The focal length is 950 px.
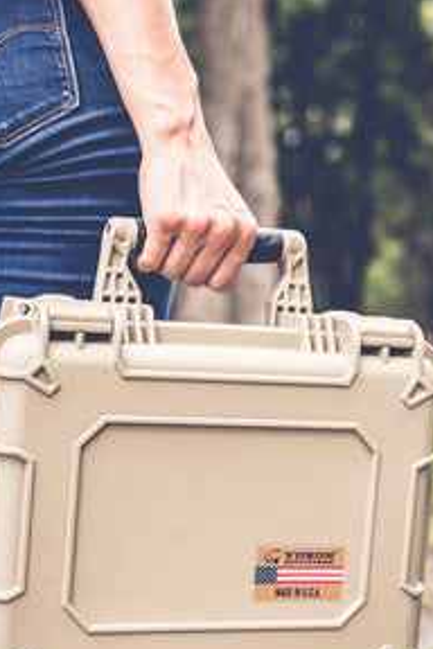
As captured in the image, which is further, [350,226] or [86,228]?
[350,226]

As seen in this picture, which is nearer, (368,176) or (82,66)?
(82,66)

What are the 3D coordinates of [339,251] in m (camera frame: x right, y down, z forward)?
(1.26, -0.75, 9.95)

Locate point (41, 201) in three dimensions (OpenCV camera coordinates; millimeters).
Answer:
(-189, -132, 1020)

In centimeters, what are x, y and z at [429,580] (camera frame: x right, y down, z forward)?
(84, 101, 374)

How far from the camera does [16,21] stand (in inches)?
40.4

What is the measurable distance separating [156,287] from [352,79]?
887 centimetres

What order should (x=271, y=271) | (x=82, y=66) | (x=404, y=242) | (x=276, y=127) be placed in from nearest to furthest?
(x=82, y=66) < (x=271, y=271) < (x=276, y=127) < (x=404, y=242)

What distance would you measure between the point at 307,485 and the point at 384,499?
0.09 m

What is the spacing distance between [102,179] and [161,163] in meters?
0.09

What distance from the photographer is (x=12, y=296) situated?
995 mm

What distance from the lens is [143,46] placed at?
0.99 m

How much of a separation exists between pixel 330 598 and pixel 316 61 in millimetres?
8970

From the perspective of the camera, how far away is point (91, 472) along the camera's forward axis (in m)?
0.90

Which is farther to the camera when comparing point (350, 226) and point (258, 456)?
point (350, 226)

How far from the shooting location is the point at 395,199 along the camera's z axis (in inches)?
436

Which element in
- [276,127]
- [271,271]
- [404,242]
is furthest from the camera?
[404,242]

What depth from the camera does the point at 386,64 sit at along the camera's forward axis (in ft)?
31.8

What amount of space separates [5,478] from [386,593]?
17.1 inches

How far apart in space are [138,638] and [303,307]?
406 mm

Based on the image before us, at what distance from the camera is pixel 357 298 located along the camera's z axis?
10.1 metres

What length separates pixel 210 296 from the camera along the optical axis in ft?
15.5

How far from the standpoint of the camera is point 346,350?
1.01 metres
